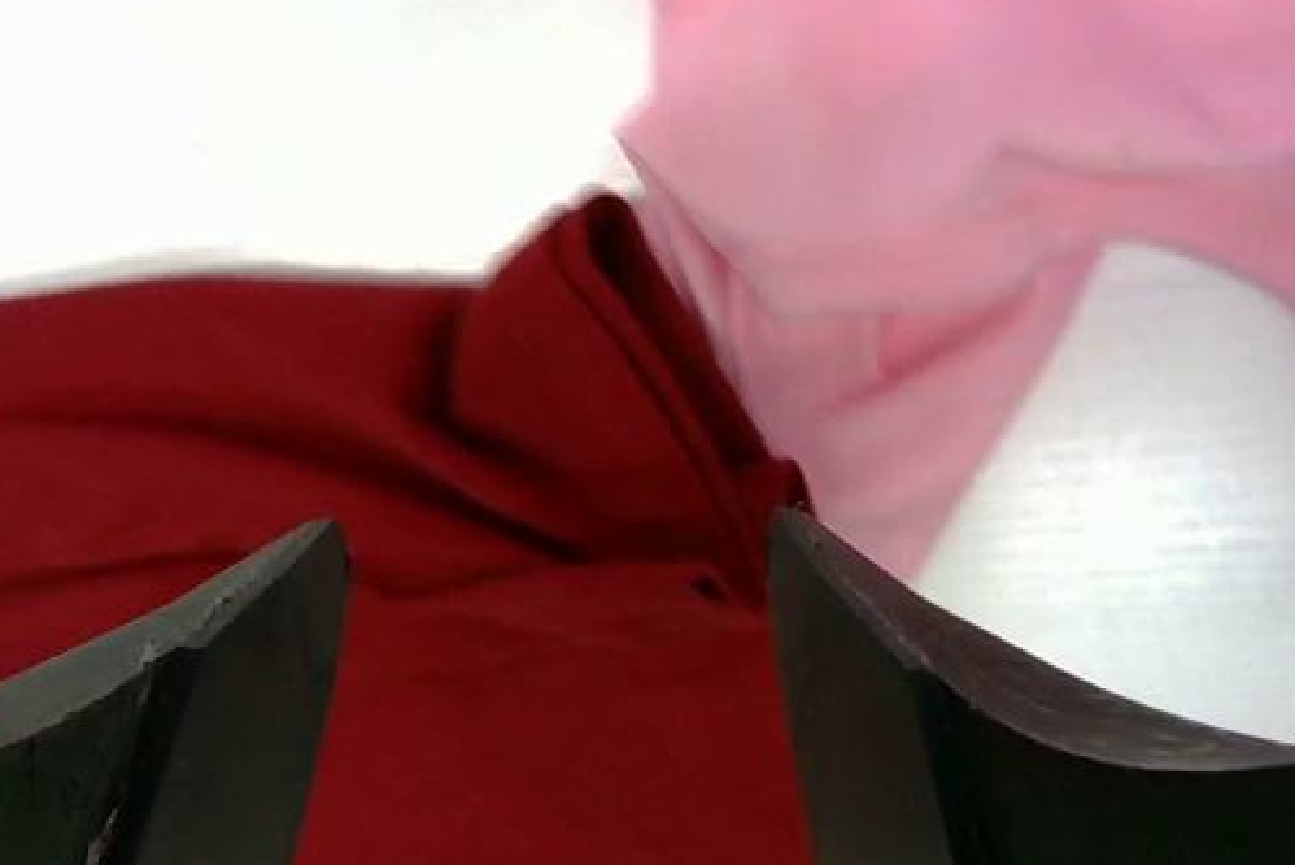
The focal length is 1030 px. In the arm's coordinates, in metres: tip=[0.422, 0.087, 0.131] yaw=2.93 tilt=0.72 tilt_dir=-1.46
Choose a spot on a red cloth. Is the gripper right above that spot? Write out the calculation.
Red cloth: at (1, 476)
Spot straight below the gripper: (676, 413)
Error right in the image: about -0.208 m
Error up in the image: about -0.030 m
Image right, in the arm's axes = (cos(yaw), sin(yaw)) = (cos(2.93), sin(2.93)) = (-0.978, 0.210)
Image up, in the arm's axes = (-sin(yaw), cos(yaw)) = (-0.210, -0.978)
Move = error right * image right + error up * image up = -0.208 * (-0.978, 0.210) + (-0.030) * (-0.210, -0.978) = (0.210, -0.014) m
Target = tip + move = (0.422, 0.087) + (0.210, -0.014) = (0.632, 0.073) m
Length of the move = sqrt(0.210^2 + (-0.014)^2) = 0.210 m
Lined up (within 0.02 m)? 0.210 >= 0.02, so no
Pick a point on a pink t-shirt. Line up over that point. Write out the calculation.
Pink t-shirt: at (992, 27)
Spot straight below the gripper: (676, 413)
Error right in the image: about 0.062 m
Error up in the image: about 0.079 m
Image right, in the arm's axes = (cos(yaw), sin(yaw)) = (cos(2.93), sin(2.93)) = (-0.978, 0.210)
Image up, in the arm's axes = (-sin(yaw), cos(yaw)) = (-0.210, -0.978)
Move = error right * image right + error up * image up = 0.062 * (-0.978, 0.210) + 0.079 * (-0.210, -0.978) = (-0.077, -0.064) m
Target = tip + move = (0.422, 0.087) + (-0.077, -0.064) = (0.345, 0.023) m
Length of the move = sqrt((-0.077)^2 + (-0.064)^2) = 0.100 m
Lined up to begin with (within 0.02 m)? 0.100 >= 0.02, so no
